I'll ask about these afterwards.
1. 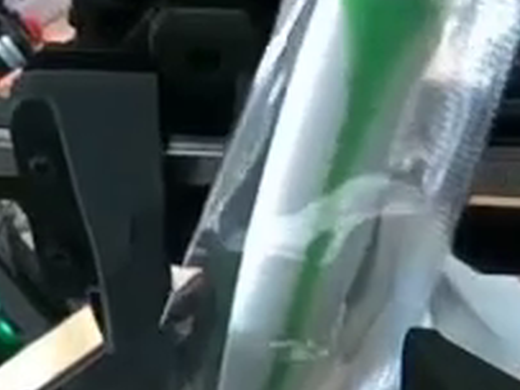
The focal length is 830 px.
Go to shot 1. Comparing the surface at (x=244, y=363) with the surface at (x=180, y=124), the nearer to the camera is the surface at (x=244, y=363).
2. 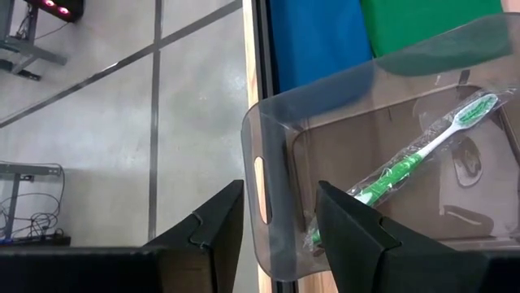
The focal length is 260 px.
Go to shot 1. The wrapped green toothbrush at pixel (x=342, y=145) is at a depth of 114 mm.
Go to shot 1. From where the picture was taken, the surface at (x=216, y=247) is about 120 mm away.
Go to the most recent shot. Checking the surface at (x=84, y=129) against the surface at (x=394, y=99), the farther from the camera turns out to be the surface at (x=84, y=129).
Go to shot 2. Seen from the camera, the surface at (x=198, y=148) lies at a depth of 1559 mm.
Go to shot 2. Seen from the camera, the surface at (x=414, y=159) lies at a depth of 220 mm.
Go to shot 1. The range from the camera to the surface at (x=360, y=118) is 113 mm.
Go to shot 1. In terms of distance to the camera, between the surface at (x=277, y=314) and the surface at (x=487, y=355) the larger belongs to the surface at (x=487, y=355).
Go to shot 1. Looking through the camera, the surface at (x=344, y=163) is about 114 mm away.
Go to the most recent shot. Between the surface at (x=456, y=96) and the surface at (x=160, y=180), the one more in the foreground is the surface at (x=456, y=96).
